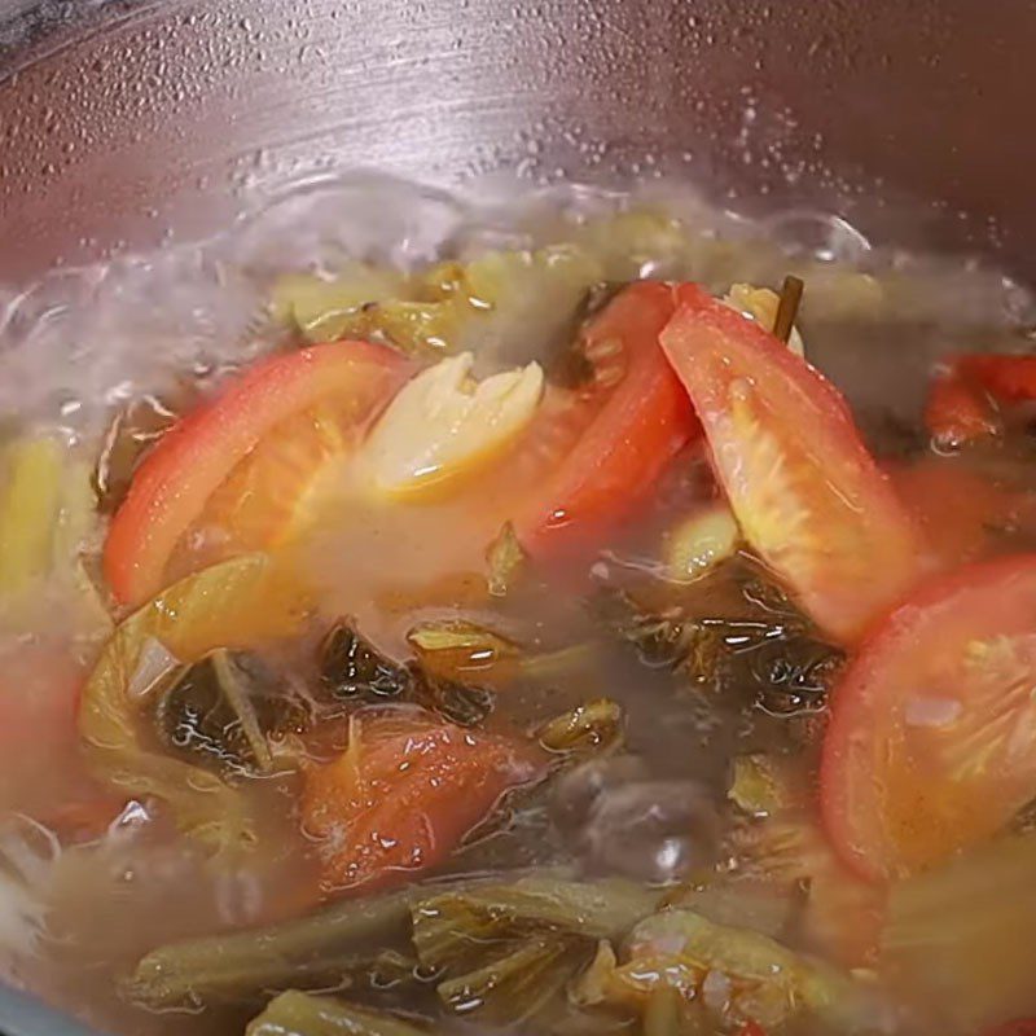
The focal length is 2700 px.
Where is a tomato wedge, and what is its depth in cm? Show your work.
Location: (794, 466)
Opposite edges: (683, 285), (879, 611)
Size in pixels = sqrt((879 - 683)^2 + (611 - 285)^2) = 380 px
True size ≈ 5.3 cm
Distance from the camera = focal length * true size / size in pixels = 2700 * 5.3 / 380 = 37.7 cm
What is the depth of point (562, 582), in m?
0.374
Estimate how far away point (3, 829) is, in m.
0.344
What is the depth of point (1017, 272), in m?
0.423
